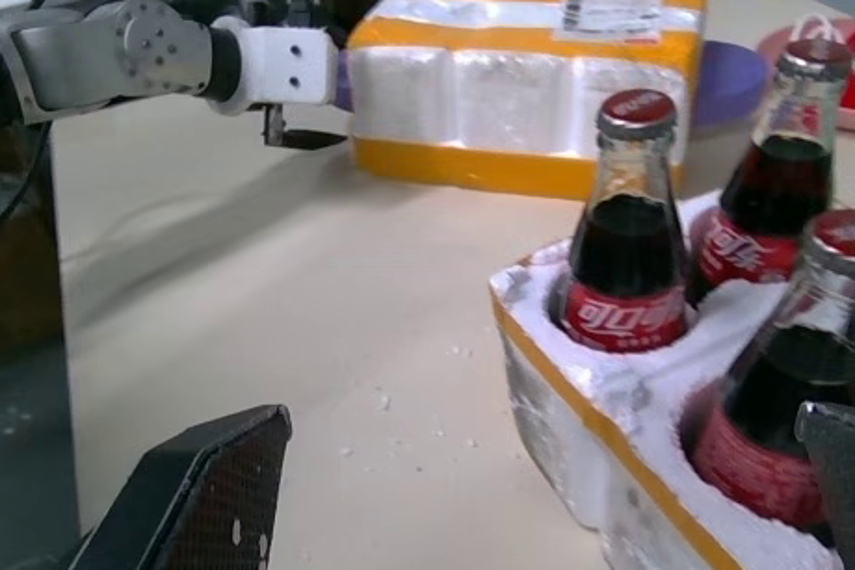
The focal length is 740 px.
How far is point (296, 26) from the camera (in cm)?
51.1
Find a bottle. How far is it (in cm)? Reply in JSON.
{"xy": [783, 181], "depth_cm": 30.7}
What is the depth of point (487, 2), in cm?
55.1
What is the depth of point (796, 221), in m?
0.315
